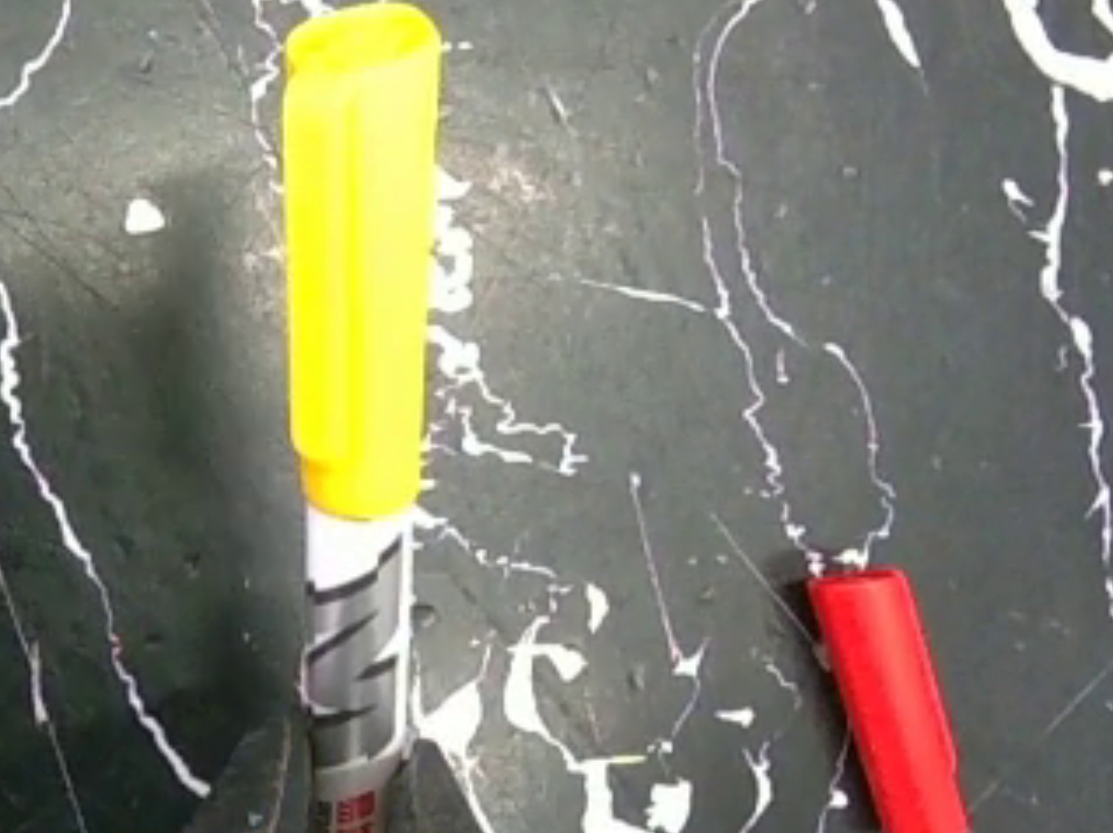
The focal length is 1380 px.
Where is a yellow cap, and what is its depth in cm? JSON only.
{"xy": [365, 61], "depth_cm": 10.0}
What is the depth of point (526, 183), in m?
0.171
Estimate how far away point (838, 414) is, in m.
0.185
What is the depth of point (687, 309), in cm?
17.8
